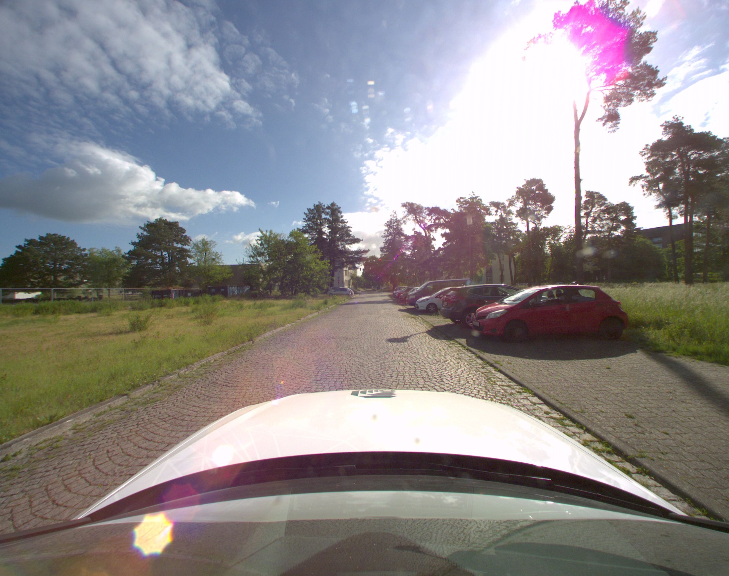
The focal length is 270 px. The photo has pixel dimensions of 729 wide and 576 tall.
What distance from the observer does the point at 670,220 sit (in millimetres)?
42437

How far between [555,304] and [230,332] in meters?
9.48

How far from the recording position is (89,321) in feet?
46.8

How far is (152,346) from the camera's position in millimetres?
7347

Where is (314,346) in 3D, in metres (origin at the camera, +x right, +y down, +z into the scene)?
(-1.46, 1.58, 7.21)

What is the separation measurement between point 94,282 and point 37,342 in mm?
78807

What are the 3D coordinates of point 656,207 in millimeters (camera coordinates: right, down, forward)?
(39995, -10796, 37976)

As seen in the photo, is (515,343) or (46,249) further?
(46,249)

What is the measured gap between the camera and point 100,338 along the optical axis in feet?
28.9

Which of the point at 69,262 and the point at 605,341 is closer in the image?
the point at 605,341

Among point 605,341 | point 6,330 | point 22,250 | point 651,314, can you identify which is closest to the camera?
point 605,341

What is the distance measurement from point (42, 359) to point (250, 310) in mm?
12262

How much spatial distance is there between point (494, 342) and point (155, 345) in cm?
925

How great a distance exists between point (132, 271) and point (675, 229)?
10553 cm

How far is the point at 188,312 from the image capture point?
18.1 meters

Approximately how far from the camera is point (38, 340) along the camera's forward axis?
867 cm

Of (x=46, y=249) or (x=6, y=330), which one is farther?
(x=46, y=249)

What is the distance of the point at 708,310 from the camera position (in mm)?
6207

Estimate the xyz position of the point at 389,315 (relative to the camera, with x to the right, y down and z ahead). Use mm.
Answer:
(1054, 1566, 14651)

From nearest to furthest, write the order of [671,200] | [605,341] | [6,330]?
1. [605,341]
2. [6,330]
3. [671,200]

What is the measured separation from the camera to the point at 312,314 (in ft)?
52.8

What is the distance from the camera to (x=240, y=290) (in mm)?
37391

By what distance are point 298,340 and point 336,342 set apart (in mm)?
1272
